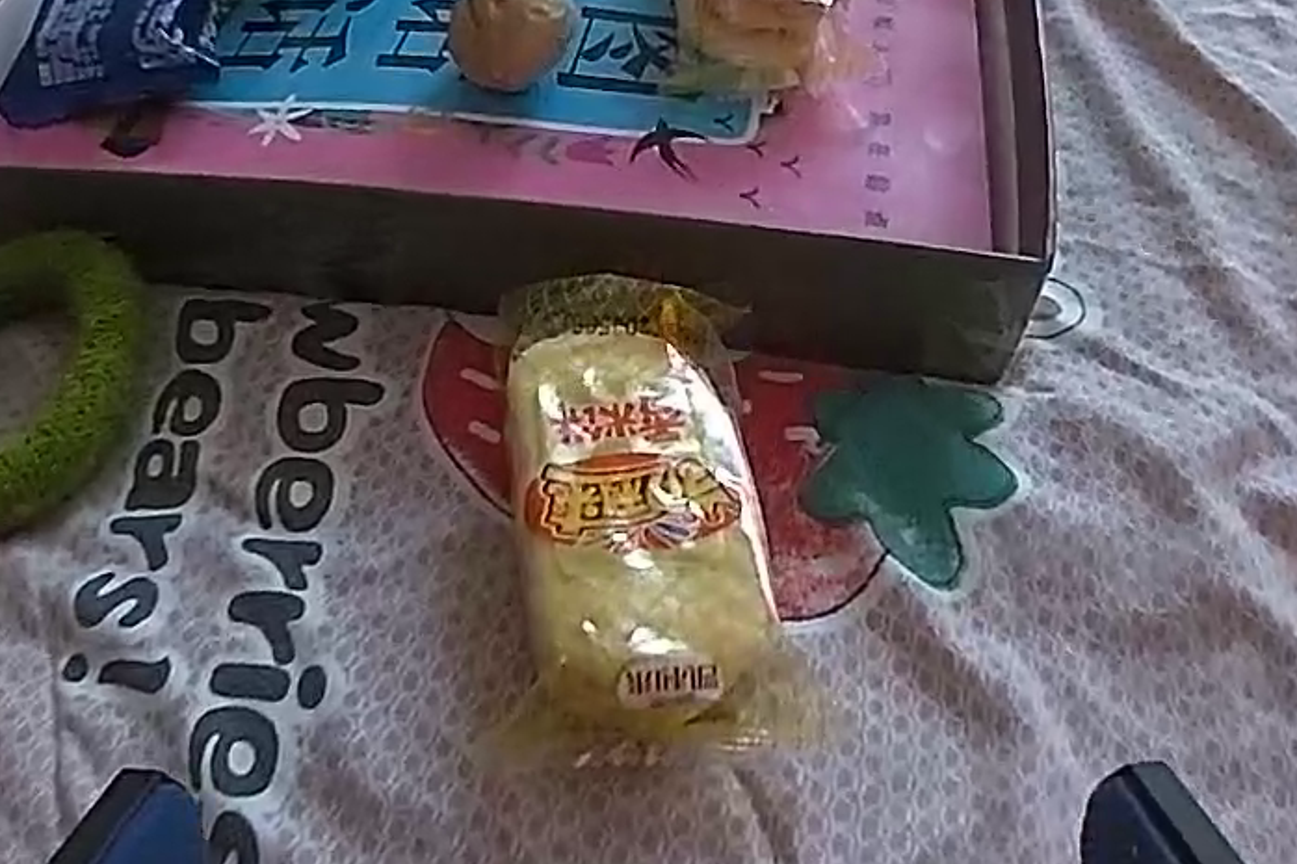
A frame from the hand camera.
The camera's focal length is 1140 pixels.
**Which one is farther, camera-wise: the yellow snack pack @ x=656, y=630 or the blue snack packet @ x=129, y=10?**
The farther one is the blue snack packet.

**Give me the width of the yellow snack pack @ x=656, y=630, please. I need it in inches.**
1.6 inches wide.

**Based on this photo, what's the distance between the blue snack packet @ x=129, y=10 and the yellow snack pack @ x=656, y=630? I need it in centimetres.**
approx 23.8 centimetres

